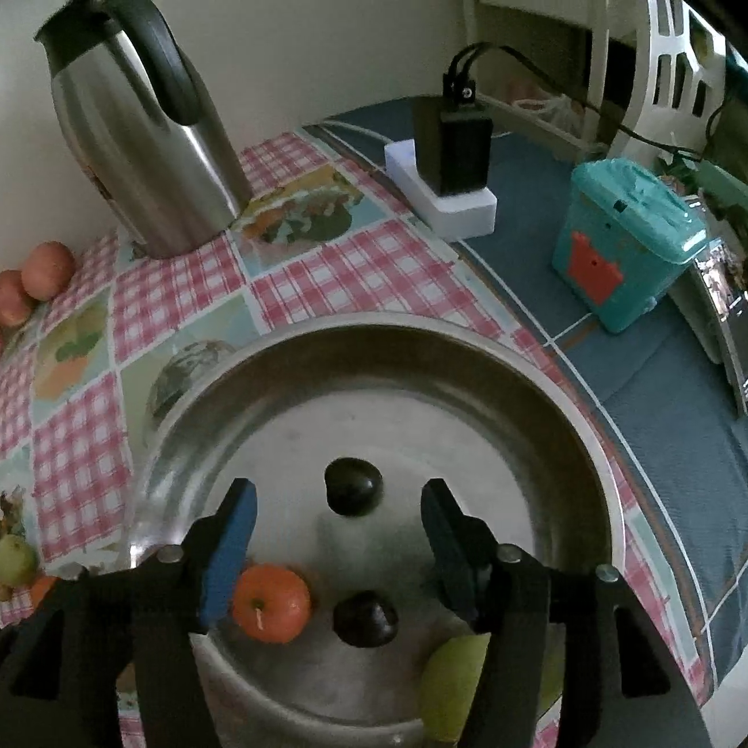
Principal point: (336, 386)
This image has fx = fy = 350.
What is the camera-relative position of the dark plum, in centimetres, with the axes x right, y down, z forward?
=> 0.8, 3.9, 14.8
